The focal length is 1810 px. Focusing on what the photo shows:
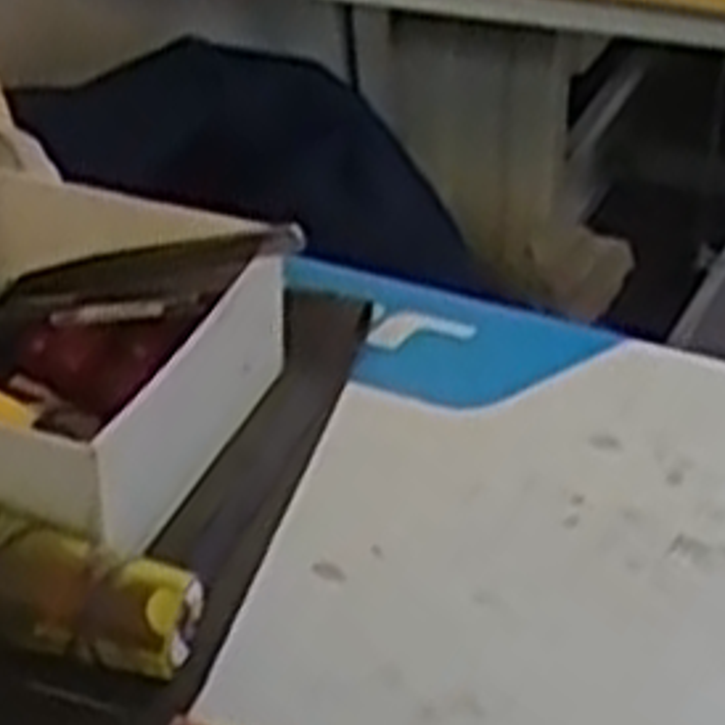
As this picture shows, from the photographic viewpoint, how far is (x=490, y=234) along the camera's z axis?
4.704ft

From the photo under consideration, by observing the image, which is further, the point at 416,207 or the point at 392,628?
the point at 416,207

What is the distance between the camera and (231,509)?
1.906 ft

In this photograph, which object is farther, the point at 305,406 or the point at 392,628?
the point at 305,406

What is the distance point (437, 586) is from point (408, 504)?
0.036 m

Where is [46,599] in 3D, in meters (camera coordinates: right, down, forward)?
(-0.088, 0.066, 0.497)

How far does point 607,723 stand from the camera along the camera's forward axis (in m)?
0.498

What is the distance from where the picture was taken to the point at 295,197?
1.191 metres

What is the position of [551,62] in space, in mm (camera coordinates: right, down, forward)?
(134, -215, 1331)

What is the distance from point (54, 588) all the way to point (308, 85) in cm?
67.8

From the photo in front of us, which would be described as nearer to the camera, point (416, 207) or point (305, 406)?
point (305, 406)

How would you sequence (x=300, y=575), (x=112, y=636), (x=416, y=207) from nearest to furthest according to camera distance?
(x=112, y=636) → (x=300, y=575) → (x=416, y=207)

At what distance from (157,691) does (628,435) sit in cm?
19.4

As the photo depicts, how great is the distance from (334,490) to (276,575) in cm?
4.3

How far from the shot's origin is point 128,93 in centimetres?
110.8

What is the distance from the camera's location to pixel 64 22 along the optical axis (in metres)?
1.252

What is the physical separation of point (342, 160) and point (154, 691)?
71.6 centimetres

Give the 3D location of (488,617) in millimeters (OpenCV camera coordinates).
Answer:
(36, 75, 533)

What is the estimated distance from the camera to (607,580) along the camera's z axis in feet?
1.814

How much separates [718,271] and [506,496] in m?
1.388

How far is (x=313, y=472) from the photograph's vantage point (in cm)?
59.3

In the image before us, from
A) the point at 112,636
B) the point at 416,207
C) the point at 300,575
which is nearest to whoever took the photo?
the point at 112,636

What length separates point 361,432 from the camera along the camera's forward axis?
0.605 meters
